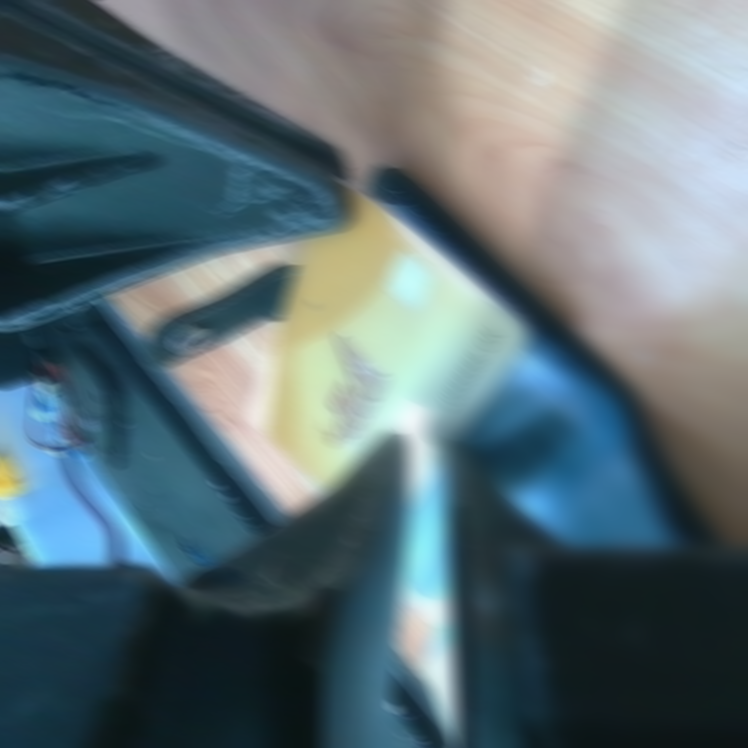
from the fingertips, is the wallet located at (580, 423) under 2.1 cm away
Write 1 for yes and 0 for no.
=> 0
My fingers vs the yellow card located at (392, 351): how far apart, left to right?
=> 0.8 cm left.
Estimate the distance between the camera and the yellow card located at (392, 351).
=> 14.8 cm.
